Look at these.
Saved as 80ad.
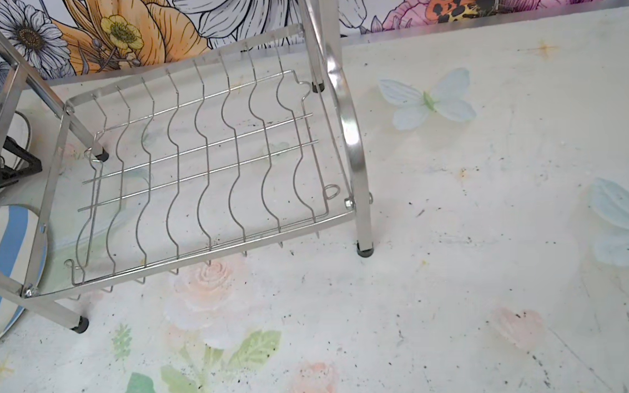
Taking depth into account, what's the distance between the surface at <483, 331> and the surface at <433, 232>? 3.6 inches
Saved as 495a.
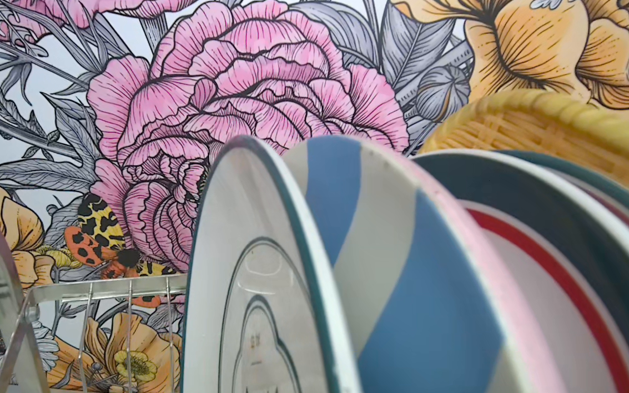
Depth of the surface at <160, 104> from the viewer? 13.7 inches
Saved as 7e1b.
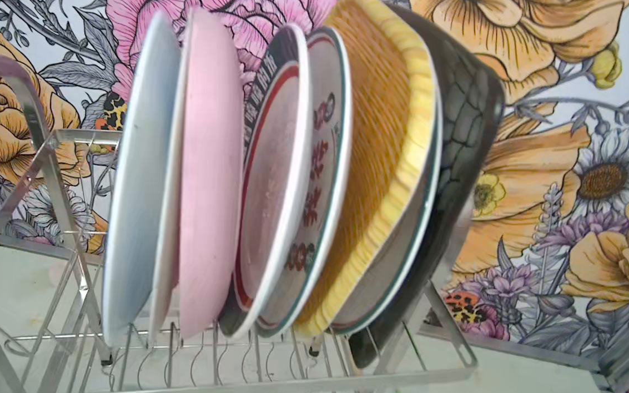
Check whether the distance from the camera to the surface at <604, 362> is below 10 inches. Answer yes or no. no
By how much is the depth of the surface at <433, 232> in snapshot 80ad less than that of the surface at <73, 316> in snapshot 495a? 2.4 inches
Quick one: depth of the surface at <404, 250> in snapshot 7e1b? 7.6 inches
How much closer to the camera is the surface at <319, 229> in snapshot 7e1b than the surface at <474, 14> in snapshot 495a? 6.7 inches
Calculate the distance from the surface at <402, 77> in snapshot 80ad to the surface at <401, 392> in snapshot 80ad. 13.5 inches
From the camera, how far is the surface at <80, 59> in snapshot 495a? 12.8 inches
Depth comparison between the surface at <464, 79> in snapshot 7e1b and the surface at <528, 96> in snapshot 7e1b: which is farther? the surface at <528, 96> in snapshot 7e1b
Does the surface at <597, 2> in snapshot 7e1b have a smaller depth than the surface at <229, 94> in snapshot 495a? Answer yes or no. no
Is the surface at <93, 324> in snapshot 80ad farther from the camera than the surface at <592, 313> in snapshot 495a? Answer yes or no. yes
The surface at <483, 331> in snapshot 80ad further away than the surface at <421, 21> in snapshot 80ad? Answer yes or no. no
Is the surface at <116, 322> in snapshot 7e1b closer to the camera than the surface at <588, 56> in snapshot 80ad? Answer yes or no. yes
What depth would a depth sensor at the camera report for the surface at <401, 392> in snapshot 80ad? 11.9 inches
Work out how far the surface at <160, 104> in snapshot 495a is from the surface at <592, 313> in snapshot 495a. 13.6 inches
